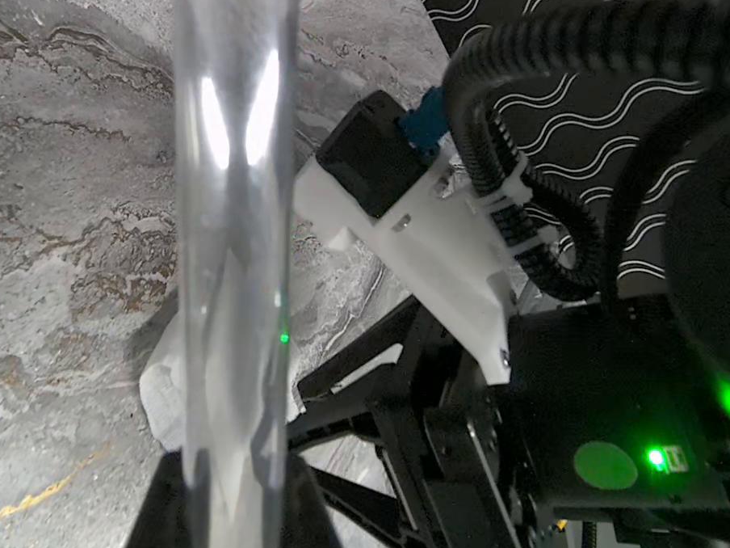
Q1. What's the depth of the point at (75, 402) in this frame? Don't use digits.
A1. twenty-one centimetres

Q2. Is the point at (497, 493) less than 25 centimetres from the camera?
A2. yes

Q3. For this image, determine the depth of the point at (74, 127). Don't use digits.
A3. twenty-three centimetres

